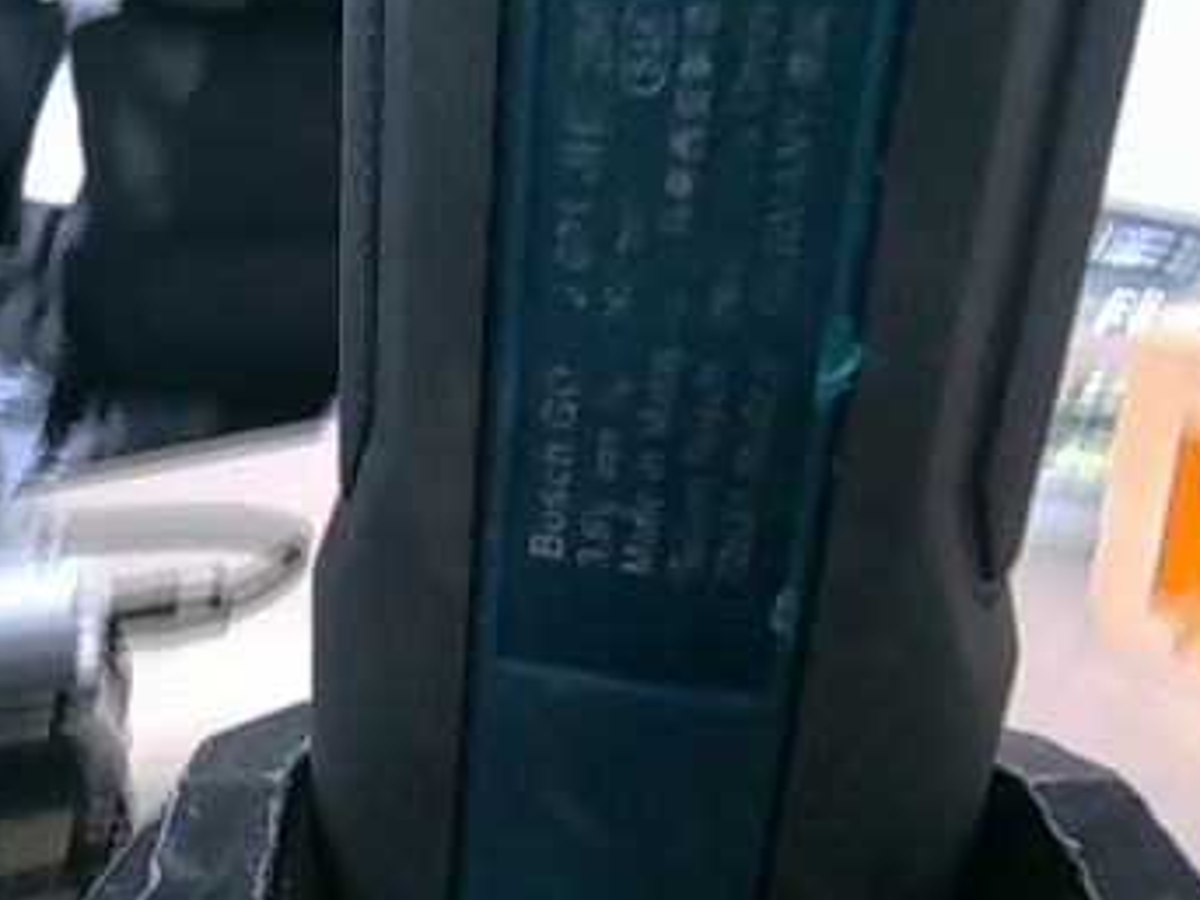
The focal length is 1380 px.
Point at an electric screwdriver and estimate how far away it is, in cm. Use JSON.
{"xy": [739, 50], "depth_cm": 5.5}
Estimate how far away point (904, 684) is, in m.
0.063
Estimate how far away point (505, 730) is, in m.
0.064
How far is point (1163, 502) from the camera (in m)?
0.510
